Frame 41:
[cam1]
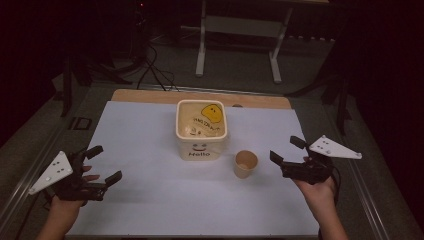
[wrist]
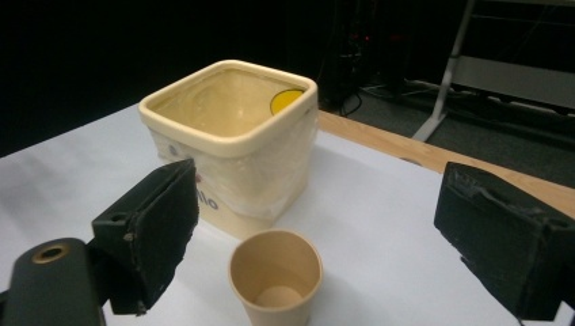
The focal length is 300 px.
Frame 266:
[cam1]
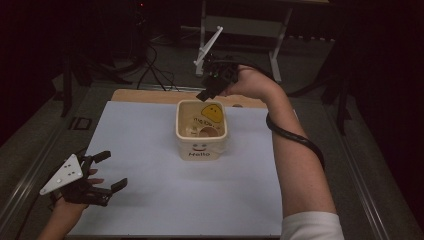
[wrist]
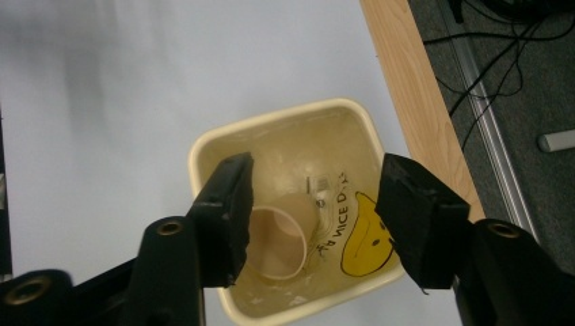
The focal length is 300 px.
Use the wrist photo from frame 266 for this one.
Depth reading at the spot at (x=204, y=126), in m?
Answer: 0.384 m
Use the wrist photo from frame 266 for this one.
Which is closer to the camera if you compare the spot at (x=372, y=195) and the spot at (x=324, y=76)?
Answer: the spot at (x=372, y=195)
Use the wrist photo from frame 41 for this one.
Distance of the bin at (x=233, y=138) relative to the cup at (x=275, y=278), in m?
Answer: 0.142 m
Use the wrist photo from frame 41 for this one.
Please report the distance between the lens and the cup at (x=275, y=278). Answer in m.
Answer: 0.290 m
